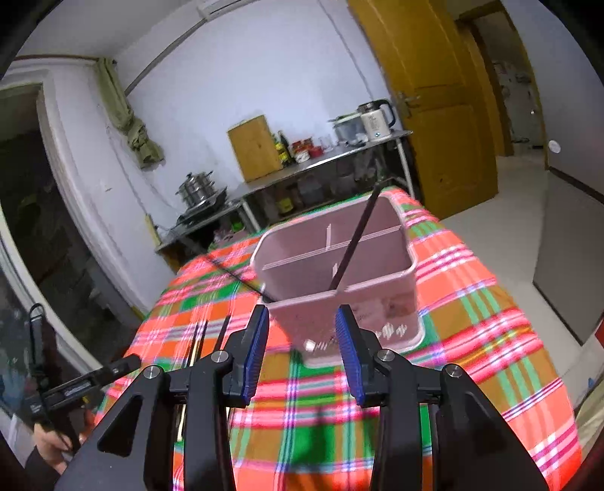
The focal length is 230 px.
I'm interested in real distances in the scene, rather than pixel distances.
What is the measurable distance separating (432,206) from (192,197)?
1676 mm

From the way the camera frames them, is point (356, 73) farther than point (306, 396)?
Yes

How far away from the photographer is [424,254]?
0.32 metres

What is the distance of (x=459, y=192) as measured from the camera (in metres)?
1.40

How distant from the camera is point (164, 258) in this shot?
147.1cm

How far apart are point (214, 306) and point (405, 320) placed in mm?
364

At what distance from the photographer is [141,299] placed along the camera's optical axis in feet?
4.07

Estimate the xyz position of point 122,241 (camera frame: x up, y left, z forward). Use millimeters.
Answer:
(78, 1109, 1146)

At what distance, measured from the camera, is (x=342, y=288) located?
184 millimetres

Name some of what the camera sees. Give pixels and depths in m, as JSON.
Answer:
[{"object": "yellow door", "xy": [434, 94], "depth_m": 1.061}, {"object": "steel shelf", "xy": [321, 162], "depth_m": 1.246}]

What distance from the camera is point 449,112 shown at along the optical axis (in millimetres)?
1116

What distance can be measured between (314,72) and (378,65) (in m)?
0.50

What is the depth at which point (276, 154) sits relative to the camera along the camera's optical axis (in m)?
1.54

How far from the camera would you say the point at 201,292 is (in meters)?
0.51

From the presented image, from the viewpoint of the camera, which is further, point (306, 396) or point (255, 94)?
point (255, 94)

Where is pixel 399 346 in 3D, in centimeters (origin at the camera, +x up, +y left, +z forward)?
(-9.8, -10.6, 21.8)

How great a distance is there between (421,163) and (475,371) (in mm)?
1482

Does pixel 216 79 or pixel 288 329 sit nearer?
pixel 288 329
